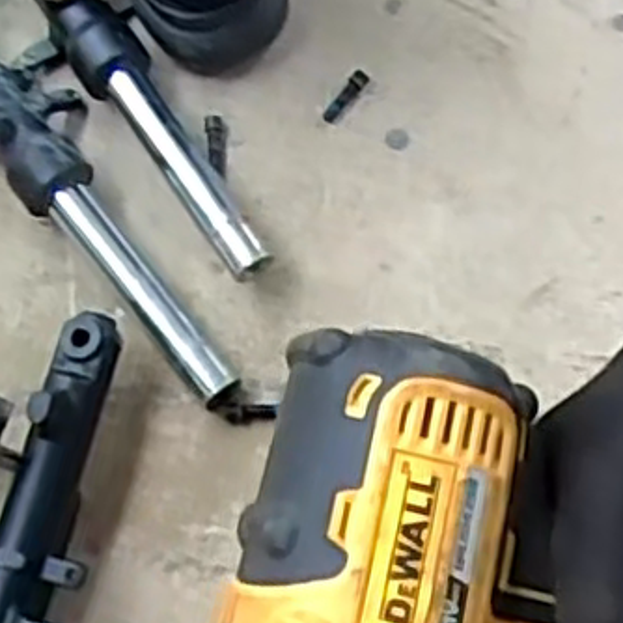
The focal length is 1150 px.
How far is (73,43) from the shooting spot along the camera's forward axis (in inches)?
26.80

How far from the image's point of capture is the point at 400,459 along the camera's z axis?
254 millimetres

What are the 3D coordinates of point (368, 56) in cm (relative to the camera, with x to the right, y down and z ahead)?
(3.5, -15.8, 70.6)

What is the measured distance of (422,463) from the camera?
255mm

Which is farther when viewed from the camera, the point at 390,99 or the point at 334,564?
the point at 390,99

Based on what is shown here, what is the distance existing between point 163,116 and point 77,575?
0.257 metres

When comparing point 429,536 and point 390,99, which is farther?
point 390,99

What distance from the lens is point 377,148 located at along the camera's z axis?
0.687 metres

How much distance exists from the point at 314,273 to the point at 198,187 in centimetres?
8.3

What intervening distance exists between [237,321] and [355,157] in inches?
4.80

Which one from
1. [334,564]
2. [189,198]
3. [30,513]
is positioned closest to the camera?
[334,564]

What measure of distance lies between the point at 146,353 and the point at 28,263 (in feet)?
0.305

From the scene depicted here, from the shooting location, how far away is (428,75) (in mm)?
704

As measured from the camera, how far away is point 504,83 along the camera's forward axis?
70.1 centimetres

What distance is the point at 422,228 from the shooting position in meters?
0.676

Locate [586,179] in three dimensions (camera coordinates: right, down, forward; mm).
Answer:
(163, -78, 678)

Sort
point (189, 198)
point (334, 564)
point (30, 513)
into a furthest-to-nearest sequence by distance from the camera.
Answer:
point (189, 198)
point (30, 513)
point (334, 564)

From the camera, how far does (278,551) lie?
256 millimetres

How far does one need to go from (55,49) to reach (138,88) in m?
0.072

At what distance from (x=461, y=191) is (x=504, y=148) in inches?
1.52

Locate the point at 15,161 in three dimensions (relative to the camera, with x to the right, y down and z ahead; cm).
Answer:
(-16.9, -8.6, 65.6)

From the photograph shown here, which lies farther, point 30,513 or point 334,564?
point 30,513

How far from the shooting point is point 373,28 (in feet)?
2.338
